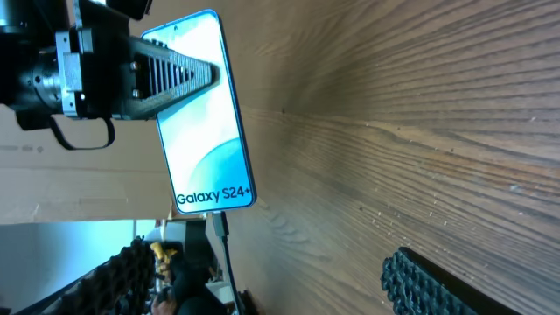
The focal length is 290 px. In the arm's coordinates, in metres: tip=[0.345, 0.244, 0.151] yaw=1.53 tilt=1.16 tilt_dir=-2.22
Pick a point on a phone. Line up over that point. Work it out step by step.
Phone: pixel (199, 123)
Spot straight below the gripper: (516, 230)
Offset right in the picture ≈ -0.141 m
Offset up in the picture ≈ 0.076 m
Picture right, in the arm's axes = (cos(yaw), sin(yaw)) = (cos(1.53), sin(1.53)) = (0.041, 0.999)
Picture up, in the arm's axes = (-sin(yaw), cos(yaw)) = (-0.999, 0.041)
Move = offset right × picture right + offset up × picture up = -0.141 × (0.041, 0.999) + 0.076 × (-0.999, 0.041) = (-0.082, -0.138) m
Goal = tip + move = (0.345, 0.244) + (-0.082, -0.138) = (0.263, 0.106) m
Length of the move = √((-0.082)² + (-0.138)²) = 0.161 m
Lined up to begin with (within 0.02 m)? 0.161 ≥ 0.02, so no
